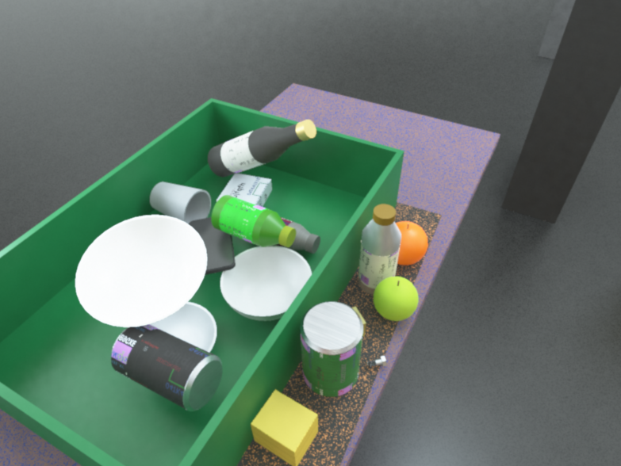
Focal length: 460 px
**Question:** The block at (285, 428) or the bottle at (251, 223), farther from camera?
**Answer:** The bottle

**Question:** Distance of the surface at (289, 108) from the lens?
**Answer:** 1120 mm

**Question:** Tell me how far into the scene the can at (331, 348) sits, measured from the camera.
**Answer:** 520 mm

**Question:** Depth of the surface at (110, 120) from the viewer?
**Answer:** 2535 mm

**Question:** Does the surface at (185, 154) sit beyond the 400 mm mark from the camera? Answer yes or no.
**Answer:** Yes

**Question:** Say whether the surface at (562, 82) is located less than 3000 mm from the camera that shot this. Answer yes or no.
**Answer:** Yes

**Question:** the depth at the surface at (101, 315)?
**Answer:** 567 mm

